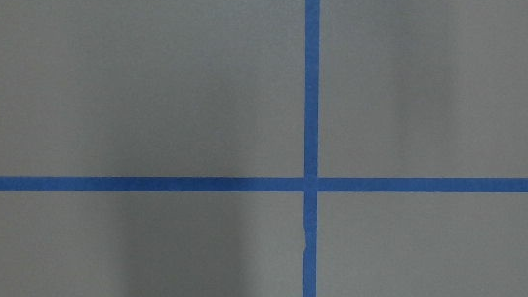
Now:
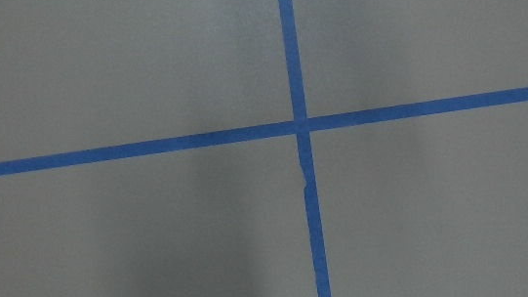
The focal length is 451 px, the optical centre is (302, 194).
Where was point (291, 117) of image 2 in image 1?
[300, 174]
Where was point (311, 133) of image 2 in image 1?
[319, 193]
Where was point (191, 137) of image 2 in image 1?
[193, 179]
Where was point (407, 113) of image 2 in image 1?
[424, 187]
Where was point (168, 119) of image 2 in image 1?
[170, 156]
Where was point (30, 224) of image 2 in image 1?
[15, 245]
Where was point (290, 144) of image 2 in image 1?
[295, 200]
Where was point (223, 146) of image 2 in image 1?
[224, 193]
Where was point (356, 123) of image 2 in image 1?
[369, 190]
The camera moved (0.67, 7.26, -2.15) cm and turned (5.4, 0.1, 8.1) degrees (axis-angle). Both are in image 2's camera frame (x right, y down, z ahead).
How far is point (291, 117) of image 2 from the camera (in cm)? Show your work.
Same point in image 1: (300, 174)
Lens distortion: small
Corrected for the turn = (300, 174) rotated by (-5.4, -0.1, -8.1) degrees = (299, 217)
Parallax in y = 217 - 117 = 100 px
Pixels from centre = 217 - 194 = 23 px
Depth = (focal length * move down - pixels from centre * move ahead) / parallax = (451 * 7.26 - 23 * (-2.15)) / 100 = (3274.26 - (-49.45)) / 100 = 3323.71 / 100 = 33.2 cm
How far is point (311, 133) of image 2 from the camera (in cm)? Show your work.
Same point in image 1: (319, 193)
Lens distortion: small
Corrected for the turn = (319, 193) rotated by (-5.4, -0.1, -8.1) degrees = (321, 233)
Parallax in y = 233 - 133 = 100 px
Pixels from centre = 233 - 194 = 39 px
Depth = (focal length * move down - pixels from centre * move ahead) / parallax = (451 * 7.26 - 39 * (-2.15)) / 100 = (3274.26 - (-83.85)) / 100 = 3358.11 / 100 = 33.6 cm
